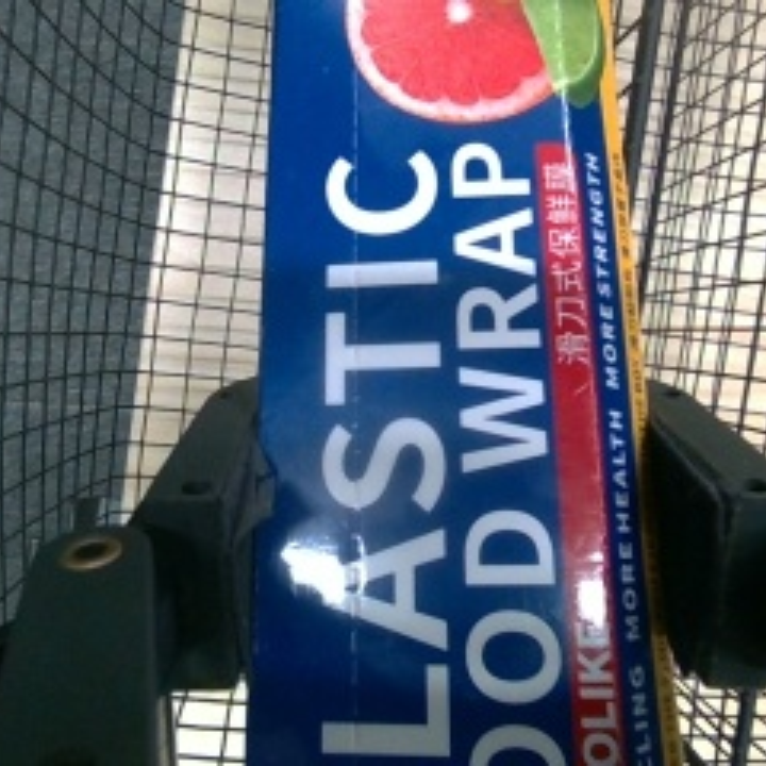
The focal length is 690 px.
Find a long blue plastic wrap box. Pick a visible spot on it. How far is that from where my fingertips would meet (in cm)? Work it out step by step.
Where the fingertips would meet: at (436, 422), depth ≈ 11.2 cm
Long blue plastic wrap box: at (448, 397), depth ≈ 8.3 cm
Ahead = object depth − fingertip depth = 8.3 − 11.2 = -2.9 cm
Right of the fingertips ≈ -0.1 cm
Down from the fingertips ≈ -0.5 cm
Distance = √(ahead² + right² + down²) = √((-2.9)² + (-0.1)² + (-0.5)²) = 2.9 cm
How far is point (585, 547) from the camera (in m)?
0.078
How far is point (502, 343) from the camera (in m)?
0.084
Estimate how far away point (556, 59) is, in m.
0.092
